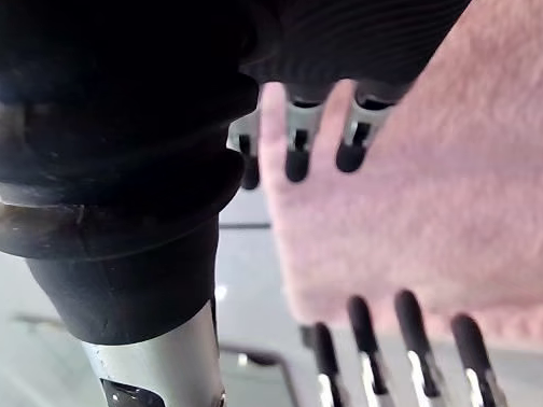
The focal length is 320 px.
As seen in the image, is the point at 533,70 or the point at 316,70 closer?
the point at 316,70

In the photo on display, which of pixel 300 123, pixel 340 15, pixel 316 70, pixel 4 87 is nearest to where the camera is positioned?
pixel 4 87

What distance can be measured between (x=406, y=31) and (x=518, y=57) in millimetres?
207

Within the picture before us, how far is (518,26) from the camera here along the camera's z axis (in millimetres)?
207

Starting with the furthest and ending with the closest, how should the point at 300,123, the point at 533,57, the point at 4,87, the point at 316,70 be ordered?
the point at 533,57 → the point at 300,123 → the point at 316,70 → the point at 4,87

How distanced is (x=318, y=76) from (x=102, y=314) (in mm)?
77

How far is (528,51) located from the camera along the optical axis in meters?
0.21

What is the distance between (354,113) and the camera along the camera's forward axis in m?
0.15

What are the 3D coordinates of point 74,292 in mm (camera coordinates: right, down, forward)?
(-37, 17, 60)

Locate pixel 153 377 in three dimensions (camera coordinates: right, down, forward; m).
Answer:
(-0.030, 0.044, 0.081)

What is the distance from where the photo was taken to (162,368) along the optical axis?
82mm

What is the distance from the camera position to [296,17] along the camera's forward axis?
5.9 centimetres

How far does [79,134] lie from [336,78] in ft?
0.23

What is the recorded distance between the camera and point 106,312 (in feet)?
0.21

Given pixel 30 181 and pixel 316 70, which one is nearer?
pixel 30 181

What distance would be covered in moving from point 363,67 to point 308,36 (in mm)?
27

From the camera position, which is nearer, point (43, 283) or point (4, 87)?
point (4, 87)

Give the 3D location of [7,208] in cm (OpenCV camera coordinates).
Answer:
(-4.2, 0.1, 5.1)

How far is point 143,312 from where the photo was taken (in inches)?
2.75

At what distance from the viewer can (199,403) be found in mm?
96

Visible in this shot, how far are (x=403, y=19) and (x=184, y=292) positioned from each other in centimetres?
7.7

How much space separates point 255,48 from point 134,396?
0.08m

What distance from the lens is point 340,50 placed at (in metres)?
0.07
